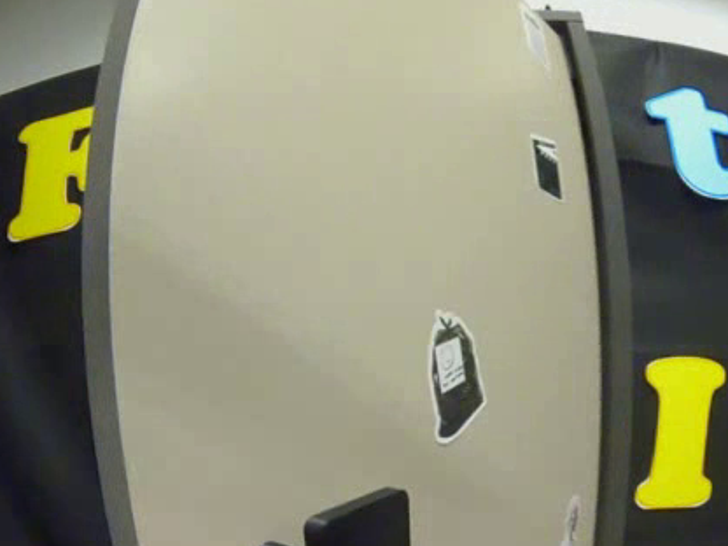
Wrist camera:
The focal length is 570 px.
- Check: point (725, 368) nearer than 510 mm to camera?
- nope
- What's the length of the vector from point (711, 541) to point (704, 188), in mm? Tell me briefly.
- About 865 mm apart.
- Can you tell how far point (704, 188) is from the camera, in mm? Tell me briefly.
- Point (704, 188) sits about 1047 mm away.
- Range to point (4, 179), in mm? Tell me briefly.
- 995 mm.
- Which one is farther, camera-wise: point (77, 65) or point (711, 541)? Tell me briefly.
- Point (77, 65).
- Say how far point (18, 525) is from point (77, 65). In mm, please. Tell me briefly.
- My estimate is 1104 mm.
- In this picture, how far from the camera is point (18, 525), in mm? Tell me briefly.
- The depth is 850 mm.
